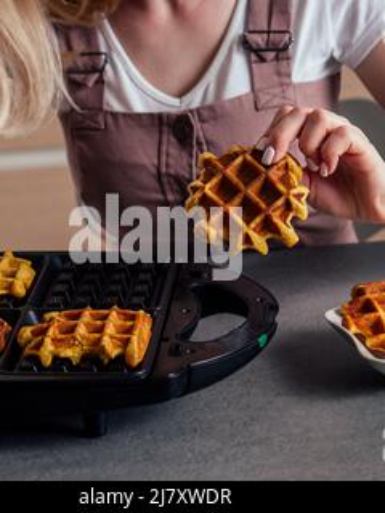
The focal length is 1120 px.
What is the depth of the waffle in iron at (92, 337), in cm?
111.0
